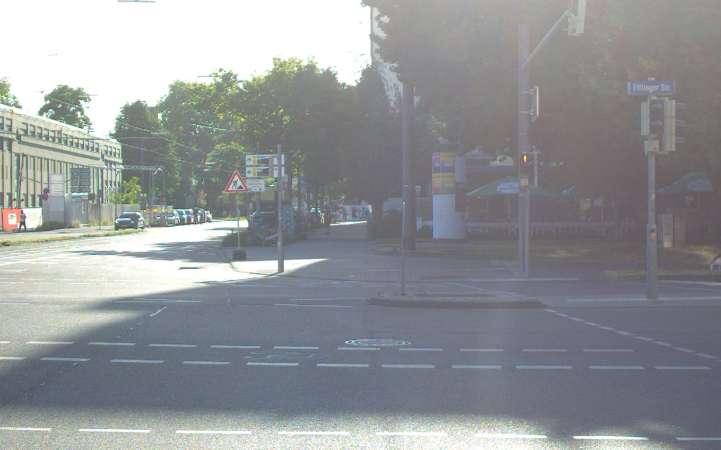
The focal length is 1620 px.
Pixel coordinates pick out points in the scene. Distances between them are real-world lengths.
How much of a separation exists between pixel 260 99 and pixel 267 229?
11016 millimetres

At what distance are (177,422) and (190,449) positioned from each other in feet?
4.23

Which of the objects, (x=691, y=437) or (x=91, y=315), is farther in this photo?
(x=91, y=315)

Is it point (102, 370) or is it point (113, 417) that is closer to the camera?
point (113, 417)

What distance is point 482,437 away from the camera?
1143 cm

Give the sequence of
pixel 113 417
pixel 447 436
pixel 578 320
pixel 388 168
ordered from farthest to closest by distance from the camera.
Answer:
pixel 388 168 > pixel 578 320 > pixel 113 417 > pixel 447 436

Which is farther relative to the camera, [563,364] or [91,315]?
[91,315]

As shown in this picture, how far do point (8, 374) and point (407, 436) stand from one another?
5217 millimetres

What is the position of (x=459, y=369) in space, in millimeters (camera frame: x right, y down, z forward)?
(1003, 1453, 16312)

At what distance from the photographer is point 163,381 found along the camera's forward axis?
14.7 m

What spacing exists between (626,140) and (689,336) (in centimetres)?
2839

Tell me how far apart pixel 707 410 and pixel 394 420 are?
9.09ft

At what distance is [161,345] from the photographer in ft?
59.8

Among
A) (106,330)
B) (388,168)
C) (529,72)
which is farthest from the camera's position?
(388,168)

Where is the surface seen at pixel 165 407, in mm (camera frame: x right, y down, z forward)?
(-1549, 1446, 12897)

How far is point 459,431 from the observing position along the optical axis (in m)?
11.8

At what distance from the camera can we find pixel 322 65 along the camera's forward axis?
76664 mm

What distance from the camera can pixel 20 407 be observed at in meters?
12.9

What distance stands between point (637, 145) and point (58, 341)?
32.8 meters

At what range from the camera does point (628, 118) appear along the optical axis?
142ft

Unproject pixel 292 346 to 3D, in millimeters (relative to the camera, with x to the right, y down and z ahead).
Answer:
(-774, 1382, 18517)

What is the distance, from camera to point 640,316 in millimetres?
22792

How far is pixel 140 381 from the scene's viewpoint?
1490 cm
